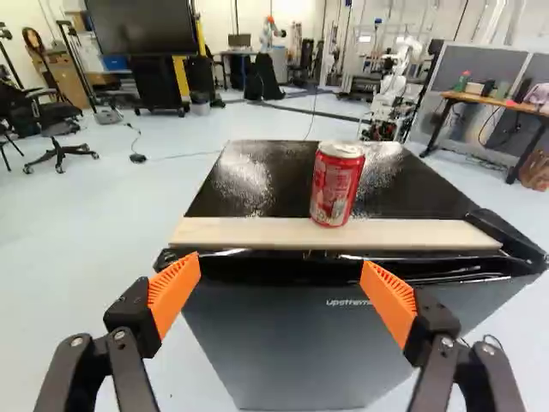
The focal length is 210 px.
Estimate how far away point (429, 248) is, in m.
0.262
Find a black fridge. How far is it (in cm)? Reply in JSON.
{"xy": [296, 344], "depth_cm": 34.6}
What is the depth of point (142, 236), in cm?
133.9
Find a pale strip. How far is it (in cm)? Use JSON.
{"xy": [258, 234], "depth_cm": 26.8}
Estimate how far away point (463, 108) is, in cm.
258.1
